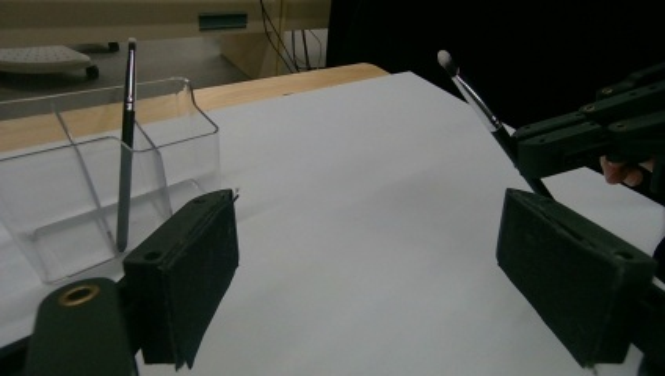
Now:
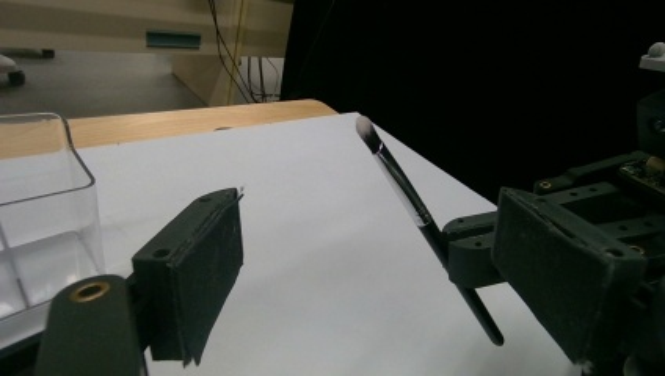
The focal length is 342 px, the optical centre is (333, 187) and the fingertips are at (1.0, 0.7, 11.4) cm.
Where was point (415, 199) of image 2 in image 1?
[487, 109]
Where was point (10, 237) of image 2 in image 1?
[167, 175]
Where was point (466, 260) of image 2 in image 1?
[534, 153]
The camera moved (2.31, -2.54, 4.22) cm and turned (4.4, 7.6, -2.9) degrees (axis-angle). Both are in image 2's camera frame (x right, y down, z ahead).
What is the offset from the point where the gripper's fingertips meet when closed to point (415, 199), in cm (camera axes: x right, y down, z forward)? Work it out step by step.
In image 1: (487, 109)
Lens distortion: small
Without the rotation = (487, 109) rotated by (-4.4, -7.6, 2.9) degrees = (436, 146)
Shift in y = 146 - 199 = -53 px
Pixels from centre = 146 - 187 = -41 px
Depth = (focal length * move down - pixels from centre * move ahead) / shift = (342 * (-2.54) - (-41) * 4.22) / (-53) = (-868.68 - (-173.02)) / (-53) = -695.66 / (-53) = 13.1 cm
Right of the camera = (x - centre x) * depth / focal length = (415 - 333) * 13.1 / 342 = 3.1 cm
Down from the camera = (y - centre y) * depth / focal length = (199 - 187) * 13.1 / 342 = 0.5 cm
From the fingertips = (right, down, depth) - fingertips = (3.1, 0.5, 13.1) - (1.0, 0.7, 11.4) = (2.1, -0.2, 1.7) cm
If I closed now, would that point be between the fingertips? no
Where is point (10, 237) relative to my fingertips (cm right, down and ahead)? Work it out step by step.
In image 1: (167, 175)
Lens distortion: small
Without the rotation = (167, 175) rotated by (-4.4, -7.6, 2.9) degrees = (107, 191)
Shift in x = 107 - 10 = 97 px
Pixels from centre = 107 - 333 = -226 px
Depth = (focal length * move right - pixels from centre * move ahead) / shift = (342 * 2.31 - (-226) * 4.22) / 97 = (790.02 - (-953.72)) / 97 = 1743.74 / 97 = 18.0 cm
Right of the camera ~ -17.2 cm
Down from the camera ~ 2.6 cm
From the fingertips = (right, down, depth) - fingertips = (-17.2, 2.6, 18.0) - (1.0, 0.7, 11.4) = (-18.2, 1.9, 6.6) cm
If I closed now, would that point be between the fingertips? no
